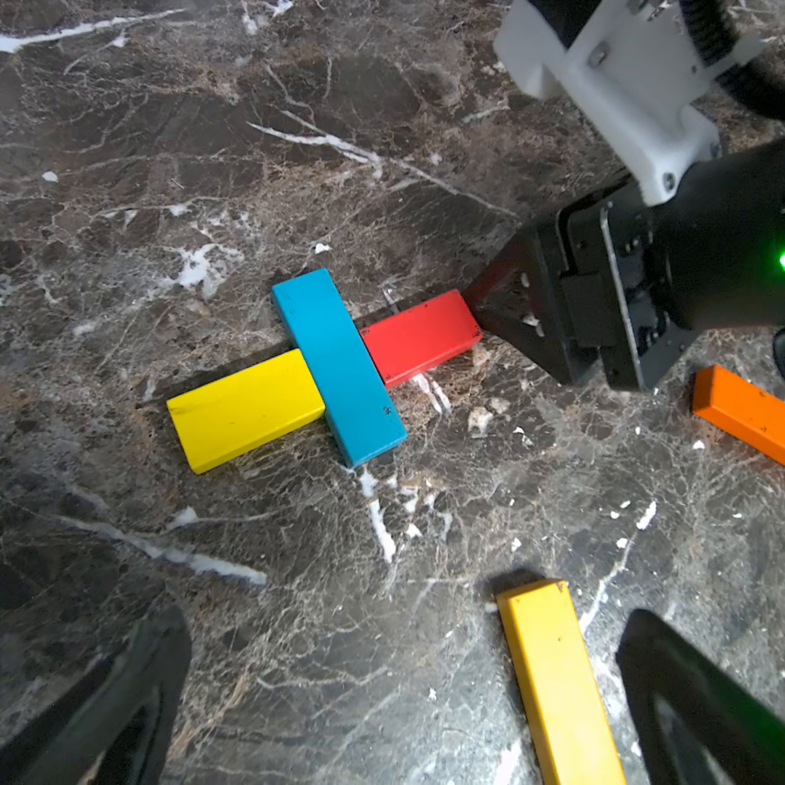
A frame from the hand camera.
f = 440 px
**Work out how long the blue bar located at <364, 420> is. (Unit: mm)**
90

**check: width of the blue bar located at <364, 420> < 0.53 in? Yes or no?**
No.

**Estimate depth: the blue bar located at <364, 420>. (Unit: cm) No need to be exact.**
20

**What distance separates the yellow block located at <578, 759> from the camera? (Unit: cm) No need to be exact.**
18

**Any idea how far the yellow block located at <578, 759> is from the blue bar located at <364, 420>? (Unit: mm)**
155

